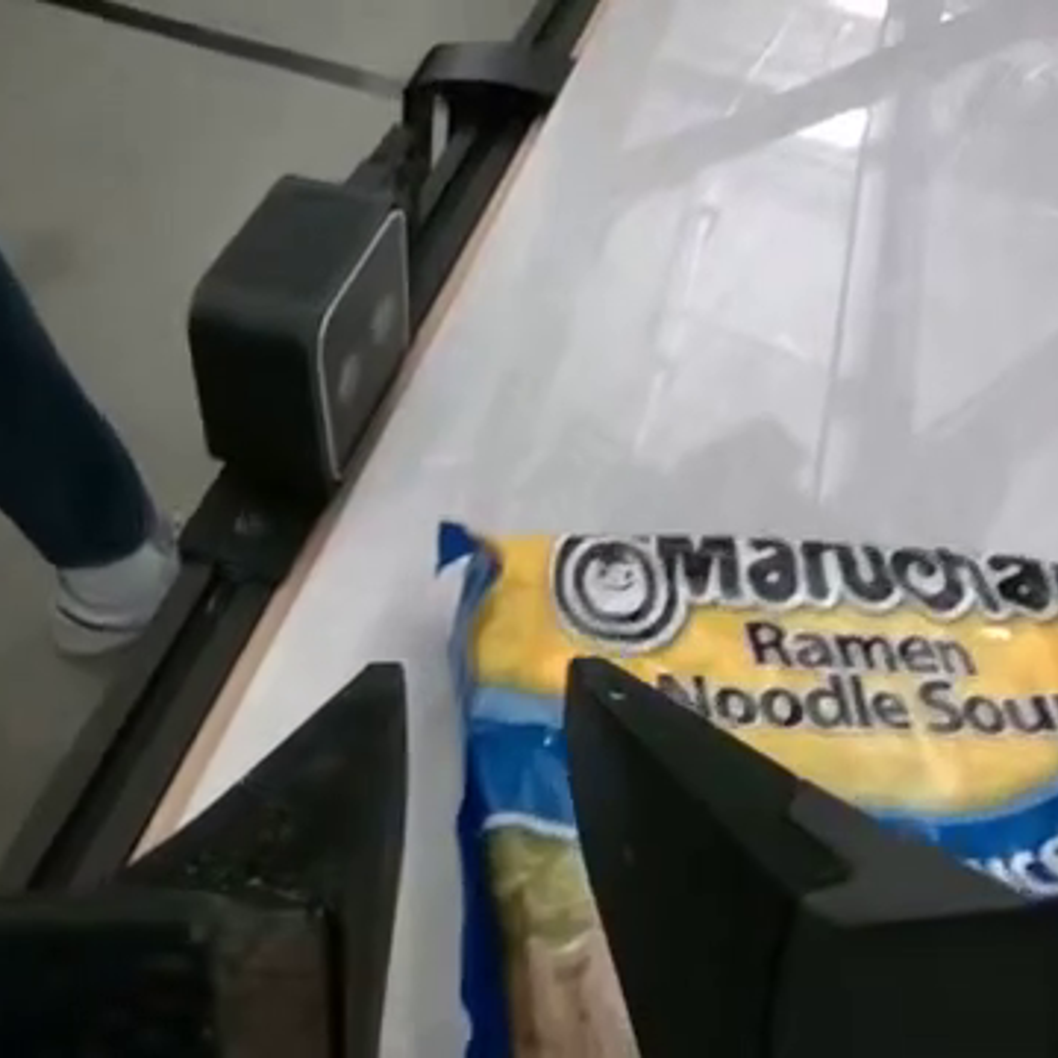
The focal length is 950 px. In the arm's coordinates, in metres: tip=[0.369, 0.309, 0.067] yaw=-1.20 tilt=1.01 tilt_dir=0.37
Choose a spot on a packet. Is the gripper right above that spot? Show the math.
Packet: pixel (856, 706)
Spot straight below the gripper: (467, 778)
Gap right in the image ~ 0.058 m
Gap up in the image ~ 0.013 m
Image right, in the arm's axes = (cos(yaw), sin(yaw)) = (cos(-1.20), sin(-1.20)) = (0.362, -0.932)
Image up, in the arm's axes = (-sin(yaw), cos(yaw)) = (0.932, 0.362)
Move = gap right * image right + gap up * image up = 0.058 * (0.362, -0.932) + 0.013 * (0.932, 0.362) = (0.033, -0.049) m
New position = tip + move = (0.369, 0.309) + (0.033, -0.049) = (0.402, 0.260) m
Distance to move = sqrt(0.033**2 + (-0.049)**2) = 0.059 m
Lined up (within 0.02 m)? 0.059 >= 0.02, so no
